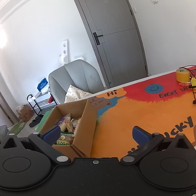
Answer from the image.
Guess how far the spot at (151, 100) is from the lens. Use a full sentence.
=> Looking through the camera, the spot at (151, 100) is about 0.430 m away.
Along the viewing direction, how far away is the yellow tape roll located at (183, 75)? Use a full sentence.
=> The distance between the lens and the yellow tape roll located at (183, 75) is 0.421 m.
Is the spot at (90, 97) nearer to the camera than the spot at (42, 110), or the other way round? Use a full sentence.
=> Of the spot at (90, 97) and the spot at (42, 110), the one nearer the lens is the spot at (90, 97).
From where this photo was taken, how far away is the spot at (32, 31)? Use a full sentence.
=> The photo places the spot at (32, 31) at a depth of 1.531 m.
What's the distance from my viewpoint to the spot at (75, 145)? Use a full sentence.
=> The z-distance from the camera to the spot at (75, 145) is 0.244 m.
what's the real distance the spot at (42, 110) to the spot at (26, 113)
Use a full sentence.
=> In the real scene, the spot at (42, 110) and the spot at (26, 113) are separated by 0.417 m, point to point.
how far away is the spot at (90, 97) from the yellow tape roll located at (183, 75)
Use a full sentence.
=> The spot at (90, 97) lies at a distance from the yellow tape roll located at (183, 75) of about 0.505 m.
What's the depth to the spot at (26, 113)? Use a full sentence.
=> Measured from the camera, the spot at (26, 113) is 2.193 m away.
